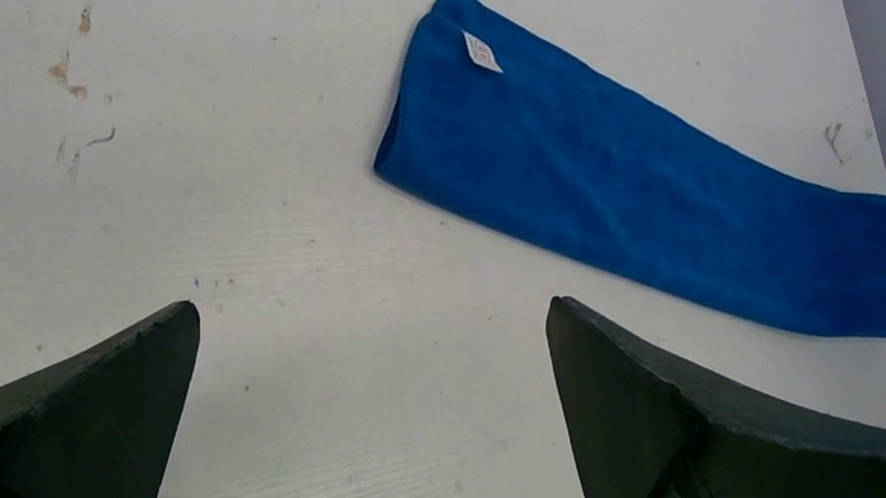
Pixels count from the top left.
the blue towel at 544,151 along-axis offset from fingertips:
24.2 centimetres
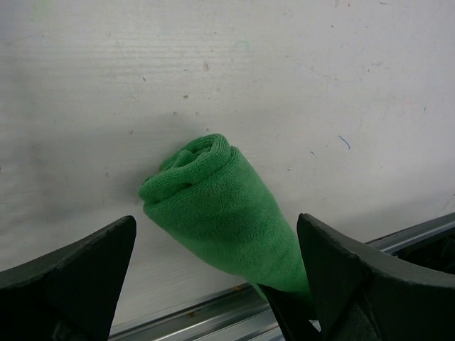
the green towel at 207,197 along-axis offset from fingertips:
2.0 centimetres
